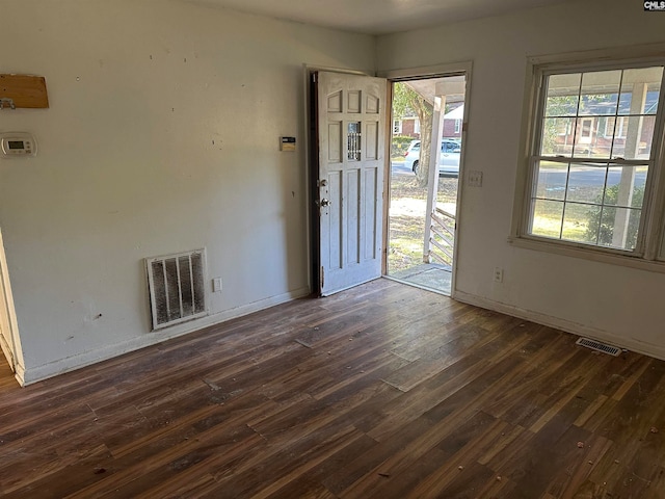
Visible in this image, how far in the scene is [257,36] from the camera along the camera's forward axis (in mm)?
3512

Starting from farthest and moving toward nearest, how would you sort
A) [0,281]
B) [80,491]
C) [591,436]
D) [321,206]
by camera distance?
[321,206] → [0,281] → [591,436] → [80,491]

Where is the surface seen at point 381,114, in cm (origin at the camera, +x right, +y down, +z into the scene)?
(49, -132, 440)

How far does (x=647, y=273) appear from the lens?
3107 millimetres

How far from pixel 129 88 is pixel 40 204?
0.92 metres

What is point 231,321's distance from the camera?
148 inches

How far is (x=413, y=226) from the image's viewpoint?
24.4ft

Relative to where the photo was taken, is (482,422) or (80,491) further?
(482,422)

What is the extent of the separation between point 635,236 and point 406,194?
656 cm

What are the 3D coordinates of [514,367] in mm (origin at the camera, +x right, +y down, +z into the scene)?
(1232, 797, 3020)

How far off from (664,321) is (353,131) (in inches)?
113

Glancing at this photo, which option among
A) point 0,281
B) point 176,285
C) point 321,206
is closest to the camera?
point 0,281

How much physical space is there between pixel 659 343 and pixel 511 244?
1226 millimetres

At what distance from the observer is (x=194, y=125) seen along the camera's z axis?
329 centimetres

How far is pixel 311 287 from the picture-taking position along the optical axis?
14.4 feet

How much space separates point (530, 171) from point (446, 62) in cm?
120

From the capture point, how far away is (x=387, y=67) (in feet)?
14.3

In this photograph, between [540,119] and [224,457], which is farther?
[540,119]

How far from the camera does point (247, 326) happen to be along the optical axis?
12.0 ft

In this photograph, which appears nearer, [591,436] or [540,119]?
[591,436]

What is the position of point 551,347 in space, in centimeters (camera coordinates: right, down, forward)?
(161, 72, 329)

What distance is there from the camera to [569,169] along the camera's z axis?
3432 mm

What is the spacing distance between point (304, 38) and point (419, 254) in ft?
10.7
